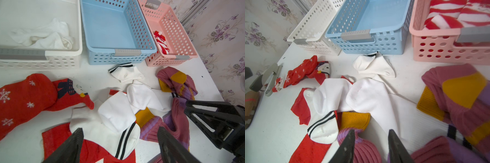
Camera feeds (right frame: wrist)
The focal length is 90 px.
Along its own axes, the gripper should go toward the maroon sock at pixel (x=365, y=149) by 0.9 cm left and 8.5 cm down.
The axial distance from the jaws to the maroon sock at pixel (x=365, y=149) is 3.3 cm.
